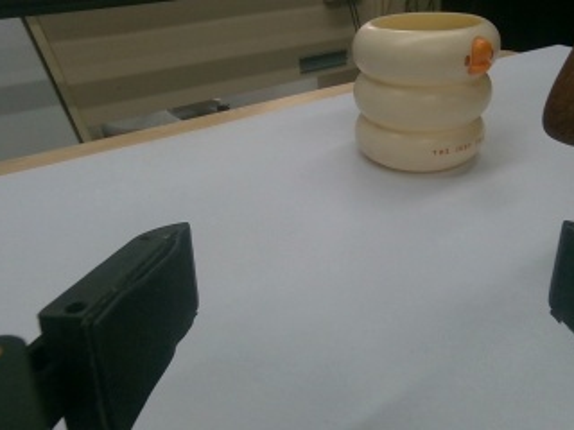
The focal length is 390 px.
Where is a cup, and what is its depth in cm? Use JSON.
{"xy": [424, 52], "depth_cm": 24.4}
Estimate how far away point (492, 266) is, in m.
0.210
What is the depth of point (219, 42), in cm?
131.6
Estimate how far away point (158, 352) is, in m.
0.075
